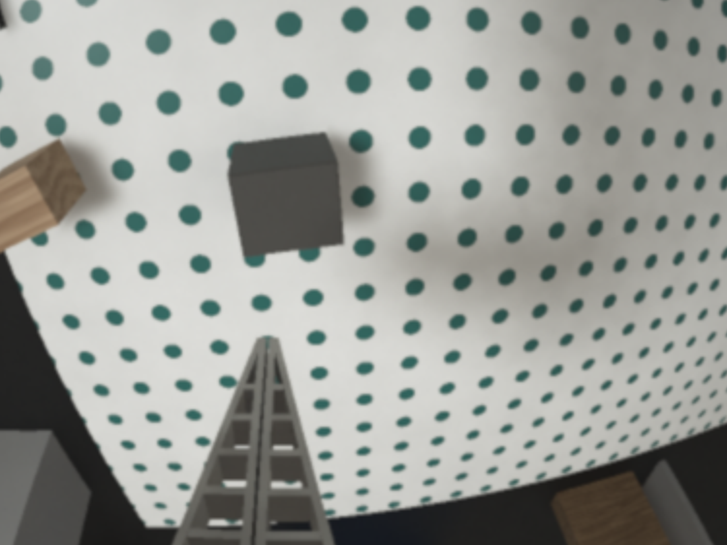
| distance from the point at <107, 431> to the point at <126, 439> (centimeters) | 1.9 |
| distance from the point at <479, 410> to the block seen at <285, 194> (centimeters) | 29.2 |
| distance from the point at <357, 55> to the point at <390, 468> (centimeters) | 37.1 |
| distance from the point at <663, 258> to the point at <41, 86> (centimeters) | 47.6 |
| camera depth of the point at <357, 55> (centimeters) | 25.4 |
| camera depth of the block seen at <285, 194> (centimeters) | 23.3 |
